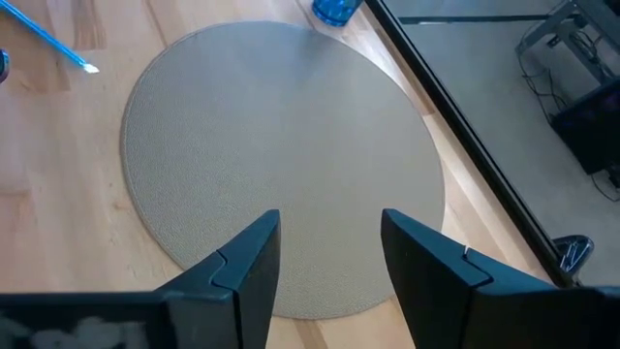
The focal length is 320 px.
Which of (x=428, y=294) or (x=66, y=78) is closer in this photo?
(x=428, y=294)

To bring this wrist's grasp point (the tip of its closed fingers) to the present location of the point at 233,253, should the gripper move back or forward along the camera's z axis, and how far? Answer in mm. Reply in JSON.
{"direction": "back", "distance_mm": 37}

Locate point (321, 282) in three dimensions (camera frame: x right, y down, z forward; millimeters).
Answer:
(12, 104, 295)

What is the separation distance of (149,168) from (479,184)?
411mm

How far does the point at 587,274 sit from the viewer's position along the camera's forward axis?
166.5cm

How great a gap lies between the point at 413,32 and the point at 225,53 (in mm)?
2127

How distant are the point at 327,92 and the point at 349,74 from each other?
57 millimetres

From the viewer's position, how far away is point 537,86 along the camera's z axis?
7.910ft

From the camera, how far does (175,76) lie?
341 millimetres

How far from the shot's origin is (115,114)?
299 millimetres

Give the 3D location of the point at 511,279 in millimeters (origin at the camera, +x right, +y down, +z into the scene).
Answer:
(40, 21, 61)

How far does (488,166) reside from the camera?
0.44 metres

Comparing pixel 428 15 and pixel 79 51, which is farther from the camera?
pixel 428 15

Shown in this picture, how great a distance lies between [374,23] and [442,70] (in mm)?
1781

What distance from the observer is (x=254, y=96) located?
14.41 inches

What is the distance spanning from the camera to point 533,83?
241.7 cm

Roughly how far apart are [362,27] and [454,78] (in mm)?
1844

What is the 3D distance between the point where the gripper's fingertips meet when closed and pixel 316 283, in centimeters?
20.2

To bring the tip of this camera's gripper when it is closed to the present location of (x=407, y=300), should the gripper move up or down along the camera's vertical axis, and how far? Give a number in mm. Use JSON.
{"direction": "down", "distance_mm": 17}

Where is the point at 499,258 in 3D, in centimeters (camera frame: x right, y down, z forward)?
(23.7, 10.7, 38.8)

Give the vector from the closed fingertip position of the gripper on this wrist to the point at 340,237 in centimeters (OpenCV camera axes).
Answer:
(2.2, 4.9, 21.3)

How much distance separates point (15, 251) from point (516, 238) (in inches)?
20.65

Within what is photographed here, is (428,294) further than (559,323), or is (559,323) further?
(428,294)

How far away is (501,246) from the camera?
1.302 ft

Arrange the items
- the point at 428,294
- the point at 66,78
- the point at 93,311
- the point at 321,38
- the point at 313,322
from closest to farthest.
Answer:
1. the point at 93,311
2. the point at 428,294
3. the point at 313,322
4. the point at 66,78
5. the point at 321,38

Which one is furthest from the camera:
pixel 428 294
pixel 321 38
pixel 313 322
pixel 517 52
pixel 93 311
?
pixel 517 52

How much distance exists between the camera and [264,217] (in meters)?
0.10
